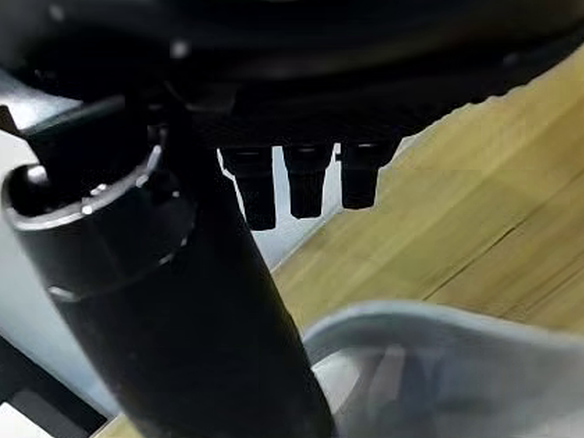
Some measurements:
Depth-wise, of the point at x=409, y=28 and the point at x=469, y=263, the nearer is the point at x=409, y=28.
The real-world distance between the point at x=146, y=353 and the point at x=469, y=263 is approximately 7.9in.
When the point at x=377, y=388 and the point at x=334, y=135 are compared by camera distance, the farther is the point at x=377, y=388.
